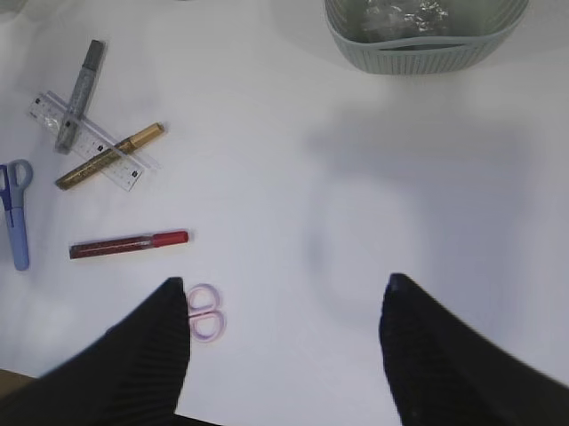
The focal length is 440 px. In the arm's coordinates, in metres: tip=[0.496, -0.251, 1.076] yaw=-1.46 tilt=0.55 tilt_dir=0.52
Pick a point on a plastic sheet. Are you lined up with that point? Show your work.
Plastic sheet: at (400, 16)
Where the gripper would land: (350, 244)
Gap right in the picture ~ 0.049 m
Gap up in the picture ~ 0.207 m
Picture right, in the arm's axes = (cos(yaw), sin(yaw)) = (cos(-1.46), sin(-1.46)) = (0.111, -0.994)
Picture up, in the arm's axes = (-sin(yaw), cos(yaw)) = (0.994, 0.111)
Move = gap right * picture right + gap up * picture up = 0.049 * (0.111, -0.994) + 0.207 * (0.994, 0.111) = (0.211, -0.026) m
Target = tip + move = (0.496, -0.251) + (0.211, -0.026) = (0.707, -0.277) m
Length of the move = sqrt(0.211**2 + (-0.026)**2) = 0.213 m
Lined up (within 0.02 m)? 0.213 >= 0.02, so no
